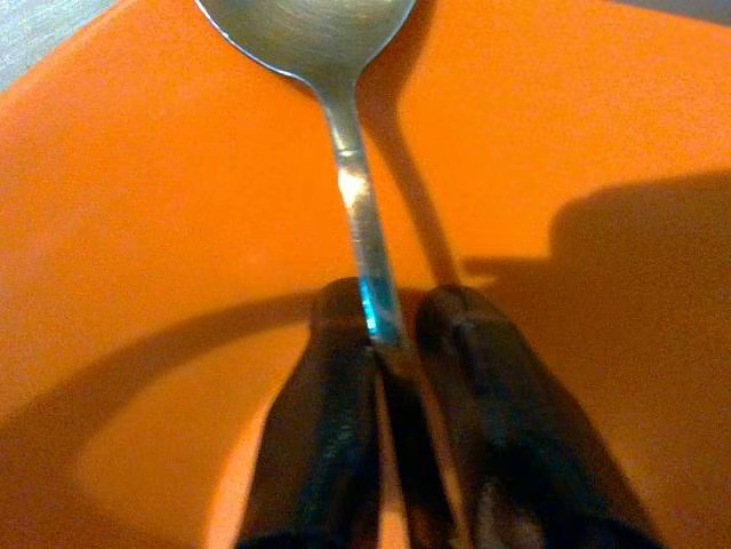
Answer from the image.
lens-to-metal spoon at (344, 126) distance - 9 centimetres
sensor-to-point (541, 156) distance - 10 centimetres
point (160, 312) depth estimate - 10 centimetres
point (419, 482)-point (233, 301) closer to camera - point (419, 482)
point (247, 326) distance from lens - 10 centimetres
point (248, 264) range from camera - 10 centimetres
